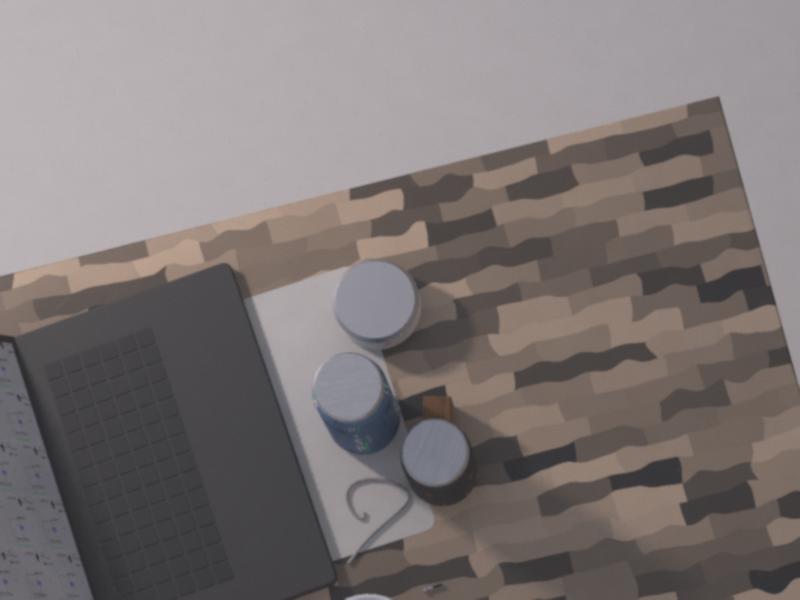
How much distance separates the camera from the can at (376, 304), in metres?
3.06 m
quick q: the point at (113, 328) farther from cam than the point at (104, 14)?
no
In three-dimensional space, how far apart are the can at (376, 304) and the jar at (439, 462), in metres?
0.20 m
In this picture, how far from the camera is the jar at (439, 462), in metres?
2.94 m
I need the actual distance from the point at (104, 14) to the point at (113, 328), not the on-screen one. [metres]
1.10 m
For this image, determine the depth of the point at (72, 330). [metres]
3.10 m
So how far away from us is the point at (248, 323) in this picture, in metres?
3.09 m
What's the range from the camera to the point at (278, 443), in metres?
3.05 m
